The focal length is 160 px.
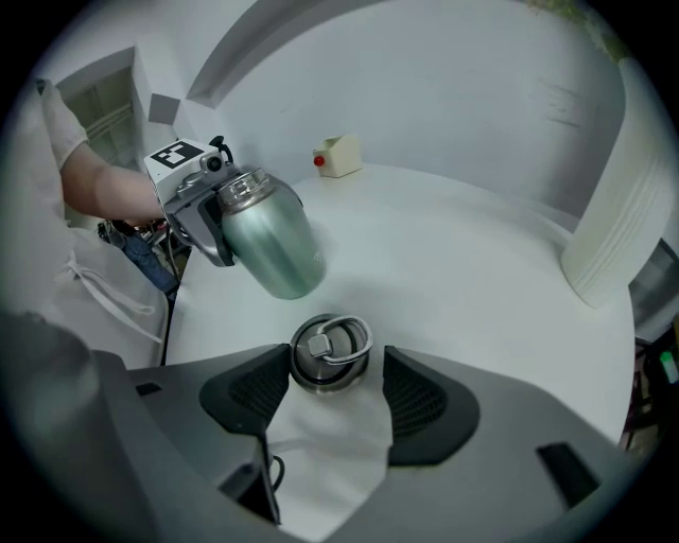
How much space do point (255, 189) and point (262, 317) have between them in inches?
5.21

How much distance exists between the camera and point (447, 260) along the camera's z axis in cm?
15.4

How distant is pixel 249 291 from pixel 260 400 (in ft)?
0.55

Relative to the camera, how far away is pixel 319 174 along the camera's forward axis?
476 millimetres

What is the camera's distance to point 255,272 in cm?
13.7

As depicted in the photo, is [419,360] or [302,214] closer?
[419,360]

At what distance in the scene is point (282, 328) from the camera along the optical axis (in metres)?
0.15

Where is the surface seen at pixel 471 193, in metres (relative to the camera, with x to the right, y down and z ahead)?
(0.238, -0.140, 0.225)

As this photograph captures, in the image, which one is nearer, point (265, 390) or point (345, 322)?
point (265, 390)

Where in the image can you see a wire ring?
[330,349]

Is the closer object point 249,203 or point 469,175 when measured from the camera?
point 249,203

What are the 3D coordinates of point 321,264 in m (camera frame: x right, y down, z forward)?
(-0.020, -0.007, 0.177)

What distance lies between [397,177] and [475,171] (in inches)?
15.24

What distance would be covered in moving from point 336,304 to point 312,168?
834mm

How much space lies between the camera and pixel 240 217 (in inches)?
4.04

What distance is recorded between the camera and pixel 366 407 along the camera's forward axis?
9.2 centimetres

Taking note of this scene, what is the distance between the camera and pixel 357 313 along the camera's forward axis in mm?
144

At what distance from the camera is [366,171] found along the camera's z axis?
0.41 meters
